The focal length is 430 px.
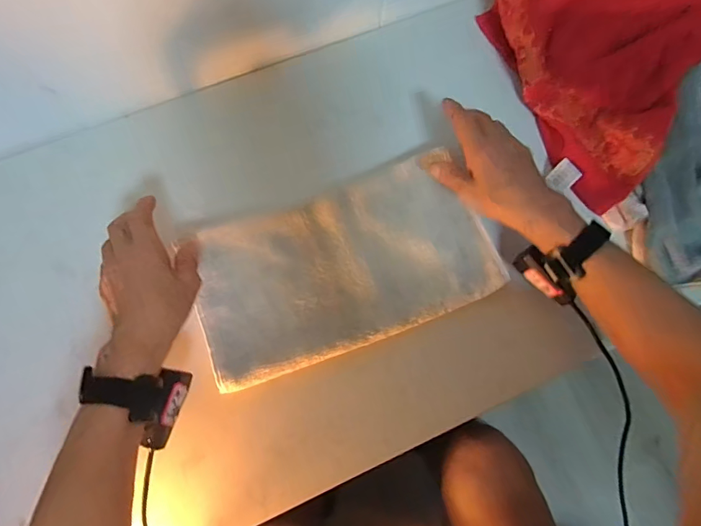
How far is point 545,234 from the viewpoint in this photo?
1.346 ft

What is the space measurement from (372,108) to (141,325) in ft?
1.23

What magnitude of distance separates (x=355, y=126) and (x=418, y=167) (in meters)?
0.10

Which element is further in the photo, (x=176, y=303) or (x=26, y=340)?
(x=26, y=340)

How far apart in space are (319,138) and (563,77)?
306 millimetres

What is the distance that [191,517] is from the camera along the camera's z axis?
420 mm

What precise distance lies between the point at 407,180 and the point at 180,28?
317 millimetres

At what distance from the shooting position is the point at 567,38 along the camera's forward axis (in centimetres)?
48.9

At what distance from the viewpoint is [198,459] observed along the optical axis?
0.44m

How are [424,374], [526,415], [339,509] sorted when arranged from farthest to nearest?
1. [526,415]
2. [339,509]
3. [424,374]

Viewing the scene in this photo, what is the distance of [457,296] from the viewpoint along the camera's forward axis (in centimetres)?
46.7

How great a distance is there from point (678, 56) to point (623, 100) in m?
0.06

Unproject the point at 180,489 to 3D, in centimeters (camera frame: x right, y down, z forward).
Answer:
(-17.1, 22.7, 42.9)

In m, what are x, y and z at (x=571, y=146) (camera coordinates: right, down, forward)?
(0.263, -0.139, 0.509)

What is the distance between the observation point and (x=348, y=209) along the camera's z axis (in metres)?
0.49

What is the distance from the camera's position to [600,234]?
1.341 feet

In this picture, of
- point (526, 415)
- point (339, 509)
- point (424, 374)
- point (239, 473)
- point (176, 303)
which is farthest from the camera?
point (526, 415)

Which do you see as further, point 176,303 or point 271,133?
point 271,133

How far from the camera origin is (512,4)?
52.3 centimetres

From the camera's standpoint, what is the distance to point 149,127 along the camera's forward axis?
20.26 inches

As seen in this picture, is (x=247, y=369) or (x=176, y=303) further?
(x=247, y=369)

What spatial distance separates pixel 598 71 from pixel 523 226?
0.23 m

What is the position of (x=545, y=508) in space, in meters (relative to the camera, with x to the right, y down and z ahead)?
(0.197, 0.249, 0.433)
